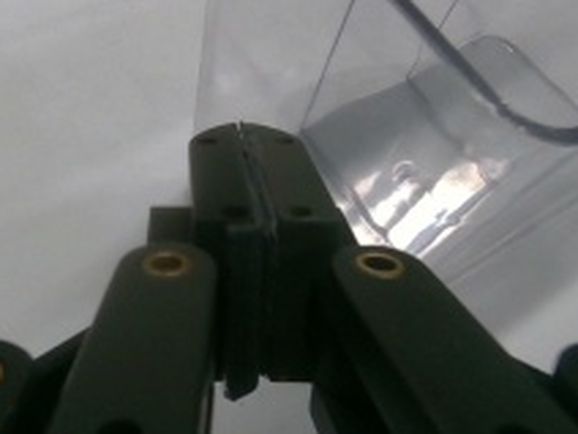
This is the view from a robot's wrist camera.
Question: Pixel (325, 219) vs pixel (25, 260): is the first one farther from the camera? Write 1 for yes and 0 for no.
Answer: 0

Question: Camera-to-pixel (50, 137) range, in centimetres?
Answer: 16.1 cm

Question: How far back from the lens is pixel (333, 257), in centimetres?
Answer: 8.5 cm

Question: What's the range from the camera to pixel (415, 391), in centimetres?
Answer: 6.2 cm

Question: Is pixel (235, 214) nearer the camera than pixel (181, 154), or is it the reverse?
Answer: pixel (235, 214)

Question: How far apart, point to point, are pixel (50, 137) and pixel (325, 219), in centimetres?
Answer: 10.5 cm

